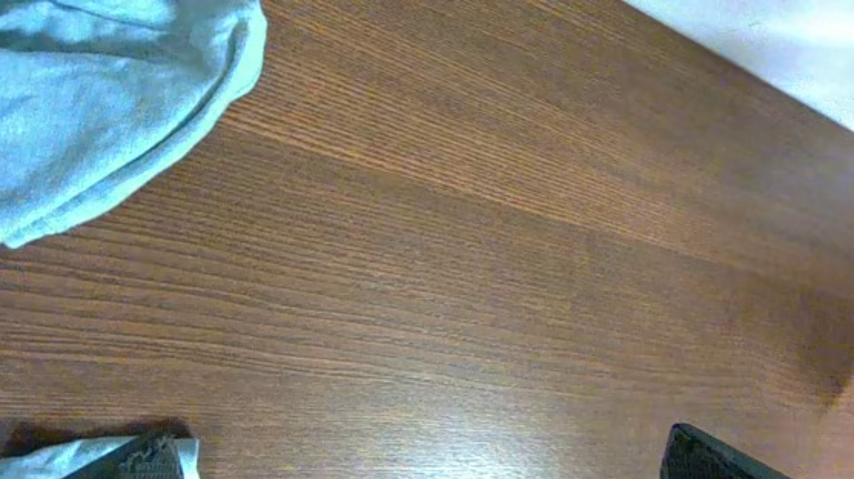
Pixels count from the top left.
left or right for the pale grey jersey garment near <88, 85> Relative to my fingers, the pale grey jersey garment near <88, 85> is on my left.
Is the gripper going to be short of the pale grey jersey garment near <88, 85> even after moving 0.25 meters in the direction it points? No.
